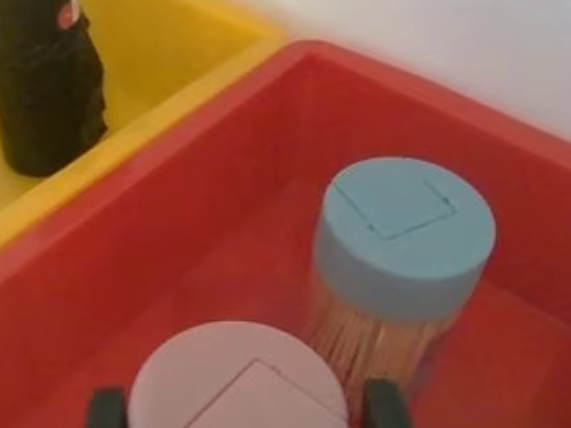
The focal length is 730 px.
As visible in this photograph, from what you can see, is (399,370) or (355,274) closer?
(355,274)

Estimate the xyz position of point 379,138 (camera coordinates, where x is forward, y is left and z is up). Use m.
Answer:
(0.300, -0.037, 0.030)

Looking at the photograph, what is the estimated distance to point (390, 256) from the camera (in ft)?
0.663

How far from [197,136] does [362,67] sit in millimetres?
81

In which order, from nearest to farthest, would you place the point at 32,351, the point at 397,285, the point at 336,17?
the point at 397,285 < the point at 32,351 < the point at 336,17

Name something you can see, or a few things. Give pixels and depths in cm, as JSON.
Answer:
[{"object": "blue-lidded jar", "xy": [406, 236], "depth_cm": 20.8}, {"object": "pink-lidded jar", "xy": [237, 423], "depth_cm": 15.7}]

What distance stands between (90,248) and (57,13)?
0.105 meters

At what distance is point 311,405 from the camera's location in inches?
6.69

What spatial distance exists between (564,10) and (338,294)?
13.1 cm

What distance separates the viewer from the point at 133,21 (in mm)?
336

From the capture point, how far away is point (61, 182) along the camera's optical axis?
224mm

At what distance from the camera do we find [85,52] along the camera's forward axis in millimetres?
298

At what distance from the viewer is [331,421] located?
0.168 meters

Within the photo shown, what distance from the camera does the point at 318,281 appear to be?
22.2cm

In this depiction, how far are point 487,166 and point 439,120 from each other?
25mm

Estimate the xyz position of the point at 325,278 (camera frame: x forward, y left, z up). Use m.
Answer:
(0.217, -0.012, -0.019)

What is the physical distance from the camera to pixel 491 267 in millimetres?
303

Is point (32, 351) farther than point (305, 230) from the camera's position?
No
